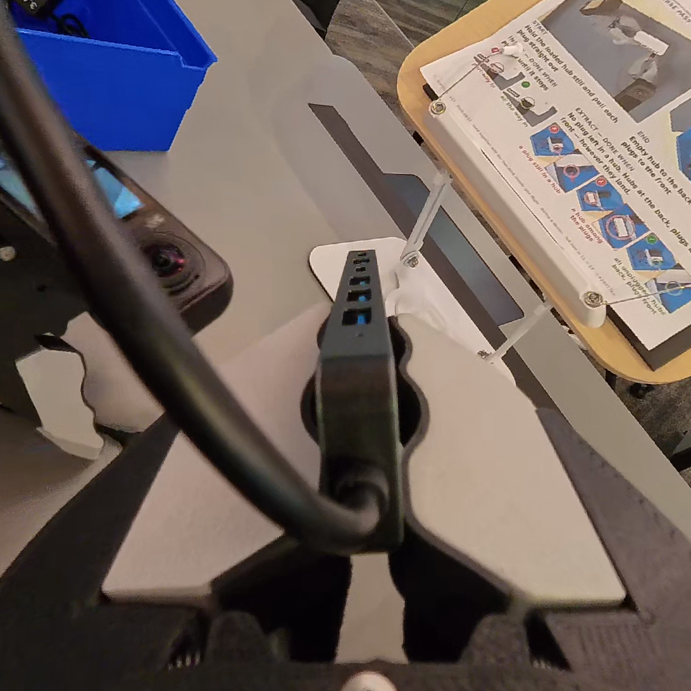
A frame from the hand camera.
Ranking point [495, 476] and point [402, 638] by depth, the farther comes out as point [402, 638].
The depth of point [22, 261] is two hundred five millimetres.
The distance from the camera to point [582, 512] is seventy-two millimetres.
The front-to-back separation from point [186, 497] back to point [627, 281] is two hundred seventy-five millimetres.
